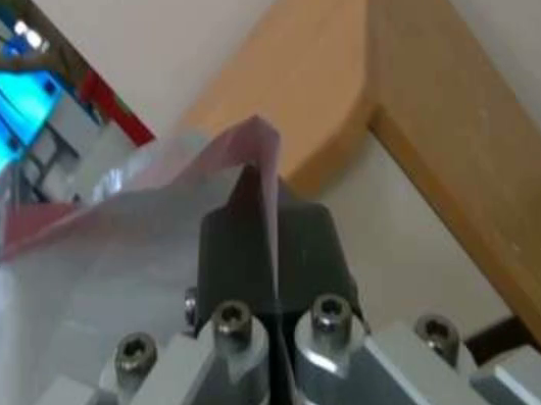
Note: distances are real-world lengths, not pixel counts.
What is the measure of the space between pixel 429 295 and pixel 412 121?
0.338 ft

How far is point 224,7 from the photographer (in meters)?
0.671

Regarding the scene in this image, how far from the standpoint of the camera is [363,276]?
0.376 metres

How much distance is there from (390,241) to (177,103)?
0.481 m

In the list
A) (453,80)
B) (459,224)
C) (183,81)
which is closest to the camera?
(459,224)

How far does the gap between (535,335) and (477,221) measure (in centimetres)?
8.5

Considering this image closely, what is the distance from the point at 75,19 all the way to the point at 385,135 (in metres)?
0.570

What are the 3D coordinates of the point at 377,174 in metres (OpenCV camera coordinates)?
(0.068, -0.014, 0.326)

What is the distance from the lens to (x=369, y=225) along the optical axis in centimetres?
35.1

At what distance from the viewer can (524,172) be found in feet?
1.625

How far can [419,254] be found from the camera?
0.358 m

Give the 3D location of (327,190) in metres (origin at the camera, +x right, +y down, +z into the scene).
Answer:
(0.038, -0.007, 0.340)

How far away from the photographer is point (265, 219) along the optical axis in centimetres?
12.5

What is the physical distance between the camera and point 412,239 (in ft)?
1.154

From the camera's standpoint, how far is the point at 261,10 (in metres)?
0.665

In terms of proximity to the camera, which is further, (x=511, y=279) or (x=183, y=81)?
(x=183, y=81)

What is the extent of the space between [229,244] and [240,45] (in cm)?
56.0

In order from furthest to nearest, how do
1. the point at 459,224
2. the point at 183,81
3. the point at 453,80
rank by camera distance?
the point at 183,81 → the point at 453,80 → the point at 459,224

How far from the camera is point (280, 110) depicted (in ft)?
1.295

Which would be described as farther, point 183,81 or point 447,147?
point 183,81

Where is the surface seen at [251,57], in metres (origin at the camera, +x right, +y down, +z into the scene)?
(-0.022, -0.127, 0.571)

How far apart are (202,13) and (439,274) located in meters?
0.445
